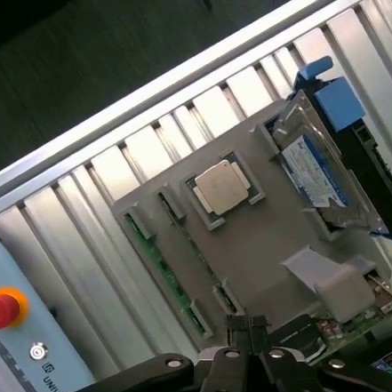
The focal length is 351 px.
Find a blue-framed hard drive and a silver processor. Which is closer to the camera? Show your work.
Blue-framed hard drive: pixel (322, 170), depth ≈ 24.8 cm
Silver processor: pixel (222, 187), depth ≈ 33.7 cm
Compare the depths: 24.8 < 33.7
Closer: blue-framed hard drive
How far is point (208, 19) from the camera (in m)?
1.192
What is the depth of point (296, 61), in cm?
36.1
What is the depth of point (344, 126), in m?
0.200
